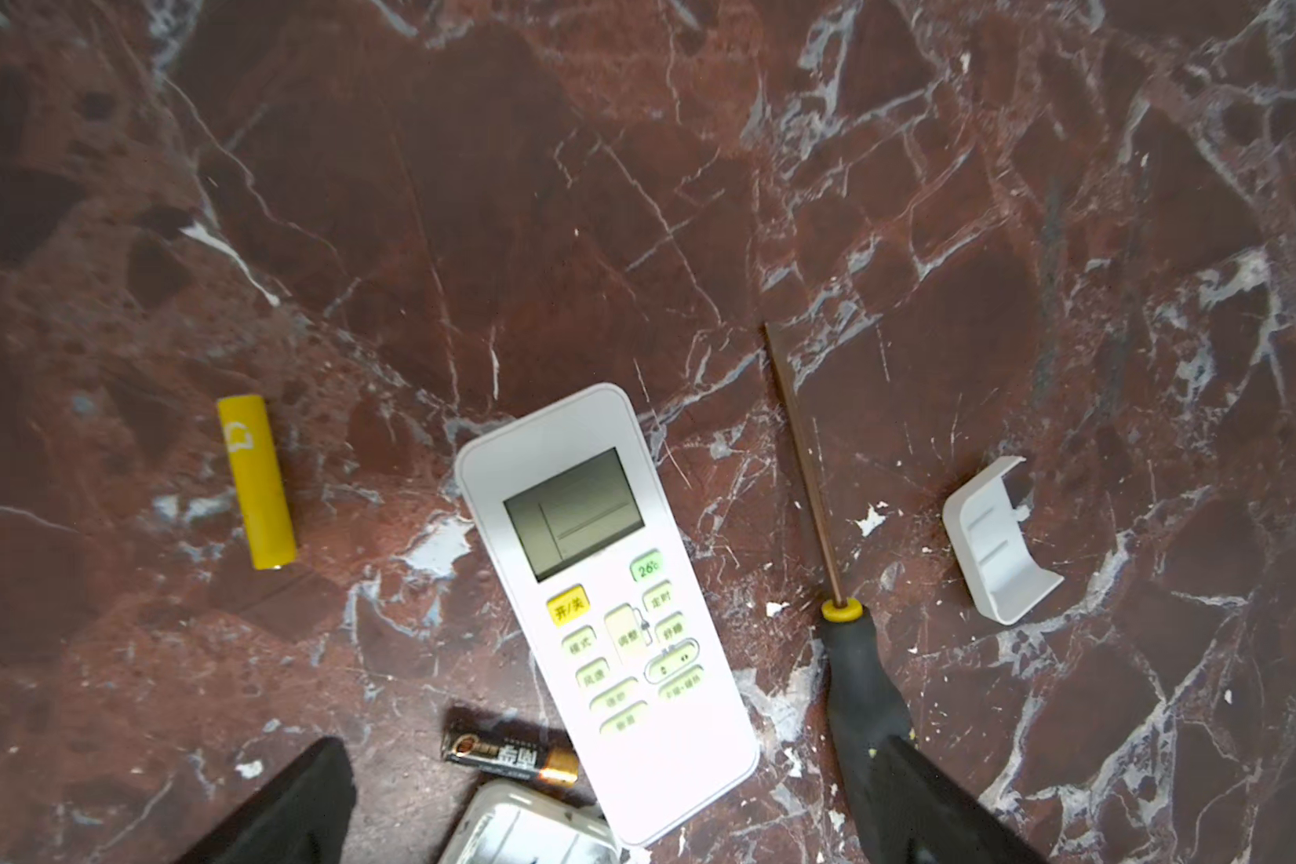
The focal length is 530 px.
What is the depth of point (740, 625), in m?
0.191
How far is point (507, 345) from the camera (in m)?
0.162
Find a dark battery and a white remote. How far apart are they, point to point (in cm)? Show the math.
Dark battery: at (495, 753), depth ≈ 16.1 cm
White remote: at (558, 479), depth ≈ 15.3 cm
Difference in the image plane ≈ 8.1 cm
Depth difference = 16.1 - 15.3 = 0.8 cm
Total distance = √(difference in the image plane² + depth difference²) = √(8.1² + 0.8²) = 8.1 cm
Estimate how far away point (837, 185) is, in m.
0.189
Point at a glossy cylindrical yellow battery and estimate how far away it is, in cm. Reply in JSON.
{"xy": [243, 413], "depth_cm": 13.7}
